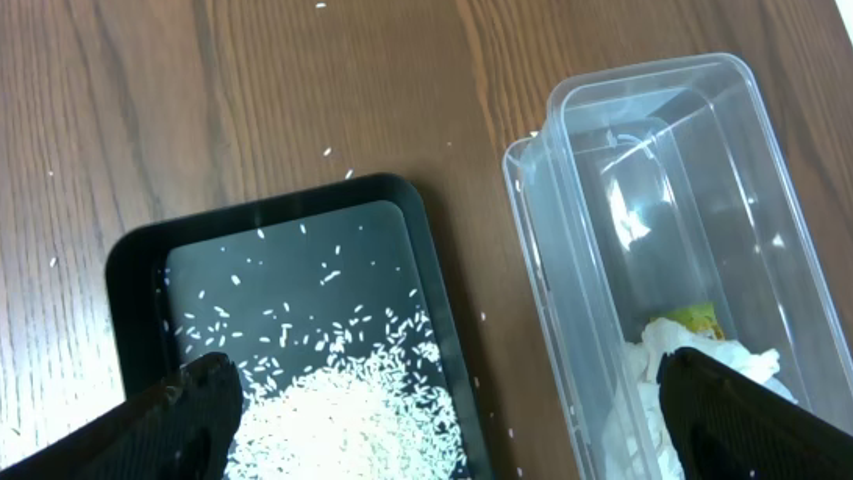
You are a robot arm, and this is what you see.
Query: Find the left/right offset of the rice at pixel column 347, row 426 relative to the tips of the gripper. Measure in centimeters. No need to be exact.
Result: Left: 6 centimeters.
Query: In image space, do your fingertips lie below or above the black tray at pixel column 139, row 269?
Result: Below.
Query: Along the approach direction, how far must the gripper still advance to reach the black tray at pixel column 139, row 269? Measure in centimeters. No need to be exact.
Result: 19 centimeters.
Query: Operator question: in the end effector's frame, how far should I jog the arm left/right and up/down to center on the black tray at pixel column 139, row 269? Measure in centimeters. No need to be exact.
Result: Left: 19 centimeters / down: 10 centimeters.
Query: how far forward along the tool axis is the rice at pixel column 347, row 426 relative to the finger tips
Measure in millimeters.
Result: 155 millimeters.
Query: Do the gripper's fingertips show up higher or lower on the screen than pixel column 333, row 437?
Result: Higher.
